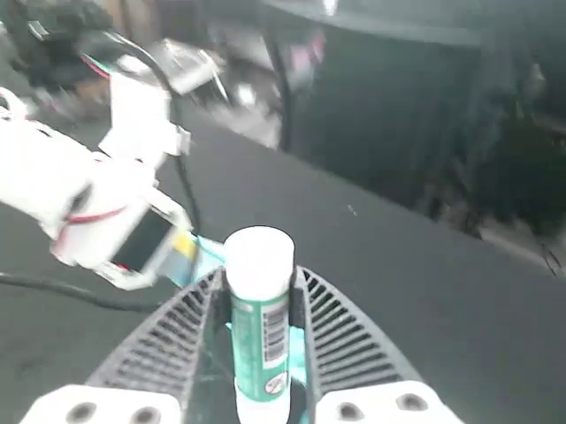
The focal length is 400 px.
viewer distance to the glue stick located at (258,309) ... 12.2 cm
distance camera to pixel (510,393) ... 34.4 cm
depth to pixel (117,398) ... 7.3 cm
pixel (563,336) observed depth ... 38.1 cm
